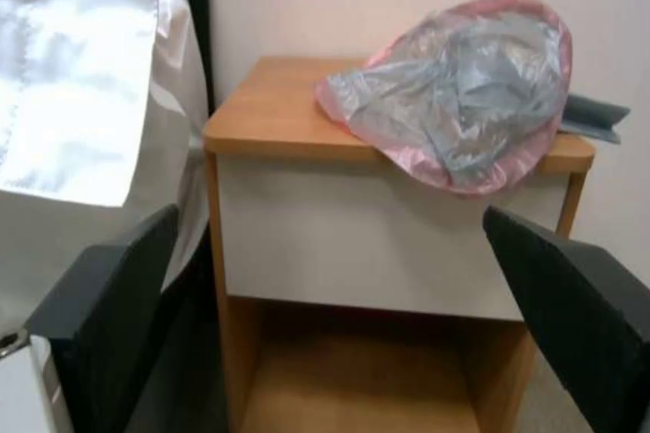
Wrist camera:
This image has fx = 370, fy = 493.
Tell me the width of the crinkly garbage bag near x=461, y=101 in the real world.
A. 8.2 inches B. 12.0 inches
A
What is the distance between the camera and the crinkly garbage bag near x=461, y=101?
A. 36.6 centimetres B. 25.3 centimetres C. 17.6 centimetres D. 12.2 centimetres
A
